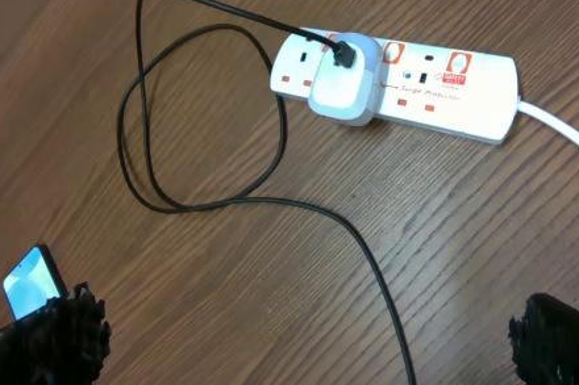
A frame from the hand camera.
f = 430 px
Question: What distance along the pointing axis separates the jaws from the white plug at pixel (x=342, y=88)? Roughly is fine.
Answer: 10 inches

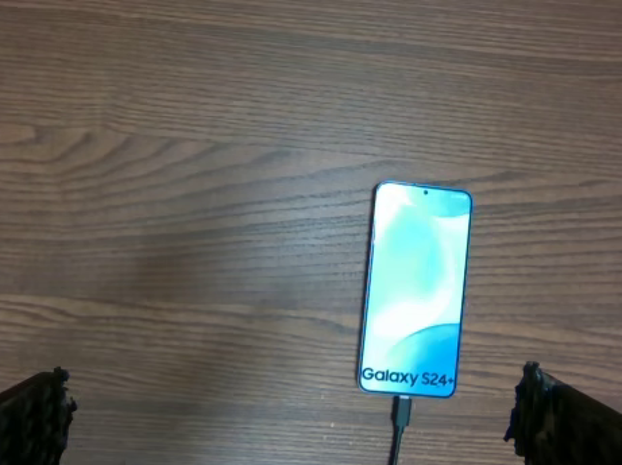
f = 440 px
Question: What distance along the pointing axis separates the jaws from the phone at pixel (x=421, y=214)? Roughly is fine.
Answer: 9 inches

